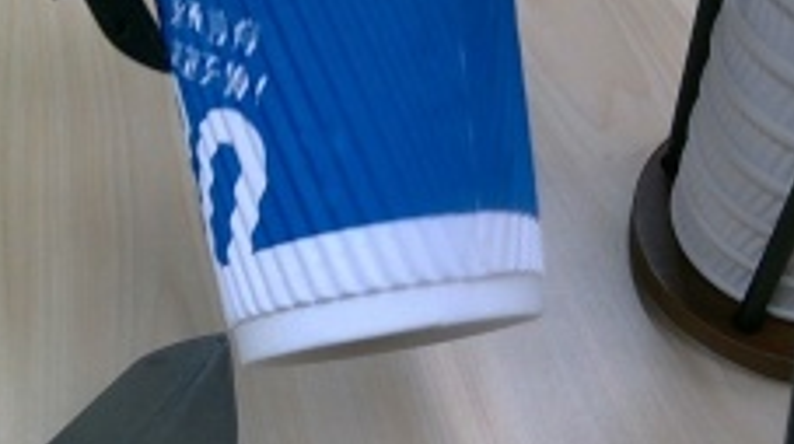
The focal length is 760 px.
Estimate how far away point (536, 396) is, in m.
0.226
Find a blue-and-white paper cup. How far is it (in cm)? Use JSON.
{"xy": [337, 12], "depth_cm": 11.2}
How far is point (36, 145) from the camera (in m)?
0.305
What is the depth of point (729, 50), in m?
0.182
